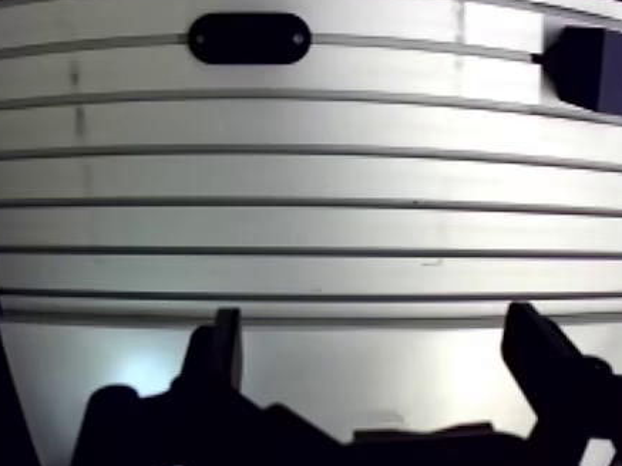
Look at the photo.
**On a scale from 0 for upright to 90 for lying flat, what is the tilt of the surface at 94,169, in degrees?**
90

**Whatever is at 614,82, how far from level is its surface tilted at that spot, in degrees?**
2

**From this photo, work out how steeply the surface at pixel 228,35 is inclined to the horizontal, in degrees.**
2

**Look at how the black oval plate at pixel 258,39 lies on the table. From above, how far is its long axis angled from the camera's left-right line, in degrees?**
2

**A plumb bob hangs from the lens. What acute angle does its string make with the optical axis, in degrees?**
21

